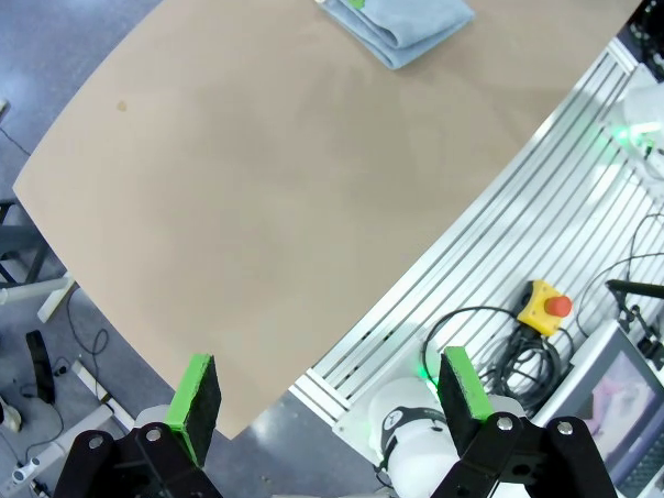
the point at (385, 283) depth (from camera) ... 21.9 inches.
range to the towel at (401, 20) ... 21.4 inches.
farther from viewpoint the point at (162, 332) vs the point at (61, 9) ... The point at (61, 9).
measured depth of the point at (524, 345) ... 26.1 inches.
